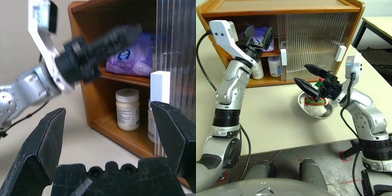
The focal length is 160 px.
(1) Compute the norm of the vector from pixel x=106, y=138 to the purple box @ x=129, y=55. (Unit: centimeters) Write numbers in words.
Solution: Twenty-one centimetres
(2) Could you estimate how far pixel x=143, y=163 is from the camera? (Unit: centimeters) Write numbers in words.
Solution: Six centimetres
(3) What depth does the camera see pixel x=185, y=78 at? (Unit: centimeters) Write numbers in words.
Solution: Twenty-three centimetres
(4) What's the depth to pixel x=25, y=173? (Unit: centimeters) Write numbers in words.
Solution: Six centimetres
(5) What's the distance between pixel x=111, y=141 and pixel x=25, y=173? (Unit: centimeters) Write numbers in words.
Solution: Thirty-five centimetres
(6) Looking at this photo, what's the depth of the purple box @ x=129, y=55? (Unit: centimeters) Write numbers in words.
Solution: Thirty centimetres
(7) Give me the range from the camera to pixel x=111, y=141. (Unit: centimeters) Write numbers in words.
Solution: Thirty-nine centimetres
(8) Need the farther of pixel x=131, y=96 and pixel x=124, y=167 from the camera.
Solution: Pixel x=131, y=96
